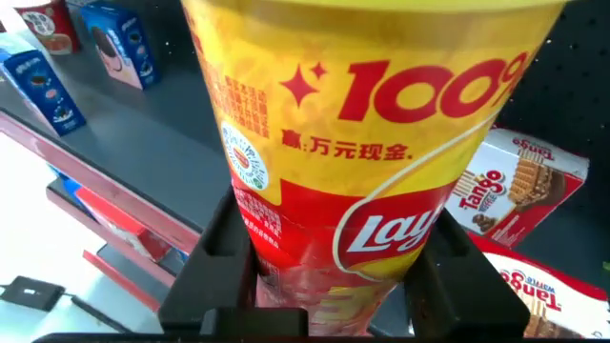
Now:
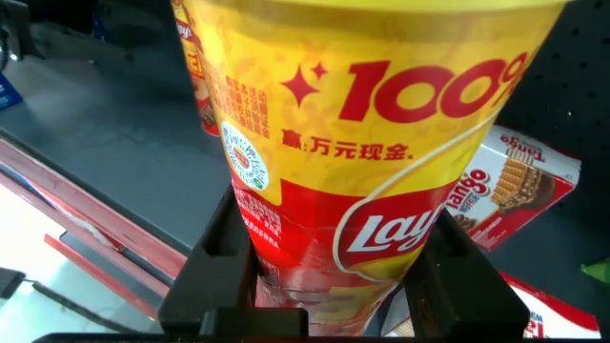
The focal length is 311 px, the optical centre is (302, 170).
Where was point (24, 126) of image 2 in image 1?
[88, 144]
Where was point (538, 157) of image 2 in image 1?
[548, 156]
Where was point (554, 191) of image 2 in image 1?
[565, 187]
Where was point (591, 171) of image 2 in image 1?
[605, 172]
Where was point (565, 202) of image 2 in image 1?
[585, 203]
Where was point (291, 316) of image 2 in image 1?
on the gripper
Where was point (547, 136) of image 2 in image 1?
[559, 141]
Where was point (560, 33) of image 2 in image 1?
[561, 48]
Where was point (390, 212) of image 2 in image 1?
on the gripper
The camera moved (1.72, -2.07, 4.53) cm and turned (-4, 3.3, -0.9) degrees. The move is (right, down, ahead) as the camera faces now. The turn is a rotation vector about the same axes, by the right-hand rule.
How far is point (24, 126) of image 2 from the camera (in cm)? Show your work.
In image 1: (88, 144)
Lens distortion: small
With the camera's turn undone = (88, 144) rotated by (4, -3.3, 0.9) degrees = (59, 117)
Disparity in x = 59 - 24 = 35 px
Pixels from centre = 59 - 302 = -243 px
Depth = (focal length · move right - pixels from centre · move ahead) / disparity = (311 · 1.72 - (-243) · 4.53) / 35 = (534.92 - (-1100.79)) / 35 = 1635.71 / 35 = 46.7 cm
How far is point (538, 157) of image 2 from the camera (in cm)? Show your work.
In image 1: (548, 156)
Lens distortion: small
With the camera's turn undone = (548, 156) rotated by (4, -3.3, 0.9) degrees = (522, 139)
Disparity in y = 139 - 157 = -18 px
Pixels from centre = 139 - 170 = -31 px
Depth = (focal length · move down - pixels from centre · move ahead) / disparity = (311 · (-2.07) - (-31) · 4.53) / (-18) = (-643.77 - (-140.43)) / (-18) = -503.34 / (-18) = 28.0 cm
